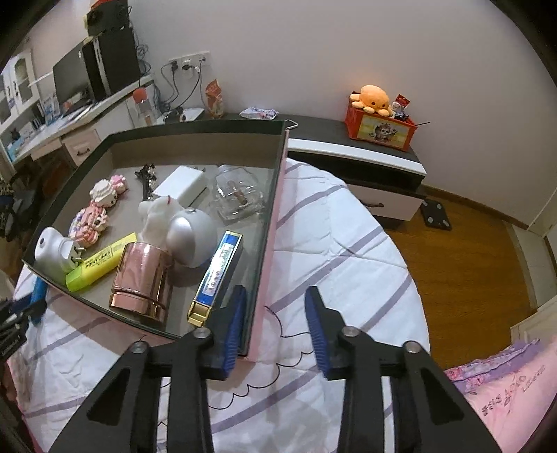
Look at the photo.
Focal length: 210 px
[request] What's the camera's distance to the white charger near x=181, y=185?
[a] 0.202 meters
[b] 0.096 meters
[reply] a
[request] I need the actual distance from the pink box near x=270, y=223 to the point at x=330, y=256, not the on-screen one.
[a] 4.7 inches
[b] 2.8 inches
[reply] b
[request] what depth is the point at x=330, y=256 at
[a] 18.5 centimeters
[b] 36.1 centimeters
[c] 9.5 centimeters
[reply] a
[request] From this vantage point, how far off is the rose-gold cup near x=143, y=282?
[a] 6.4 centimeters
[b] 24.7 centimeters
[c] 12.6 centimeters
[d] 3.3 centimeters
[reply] c
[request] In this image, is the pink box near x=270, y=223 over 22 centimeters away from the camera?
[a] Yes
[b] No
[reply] b
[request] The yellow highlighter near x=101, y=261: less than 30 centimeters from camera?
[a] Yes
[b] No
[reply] a
